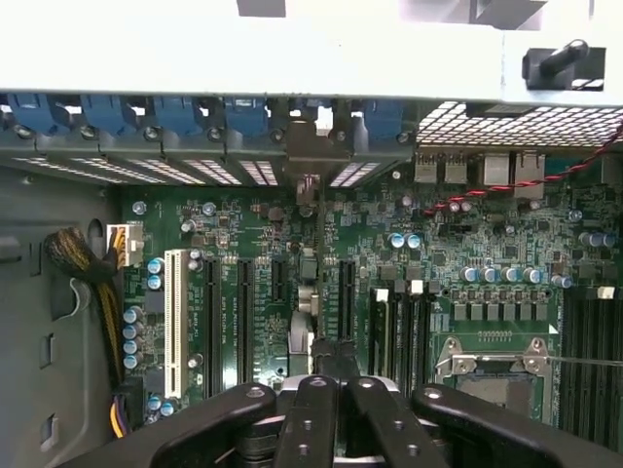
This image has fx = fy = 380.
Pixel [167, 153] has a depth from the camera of 0.13 m.
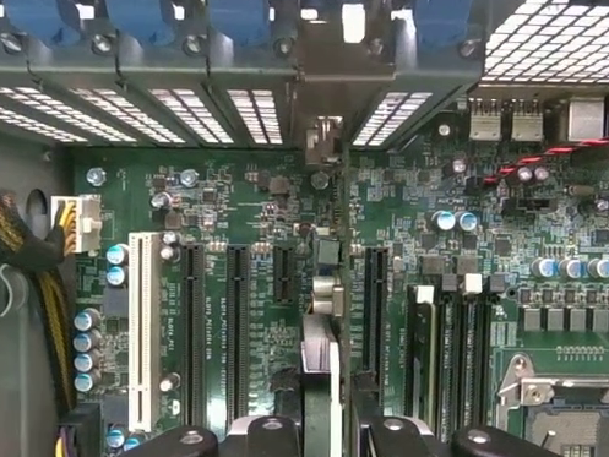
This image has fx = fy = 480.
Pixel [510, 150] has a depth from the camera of 0.22 m.
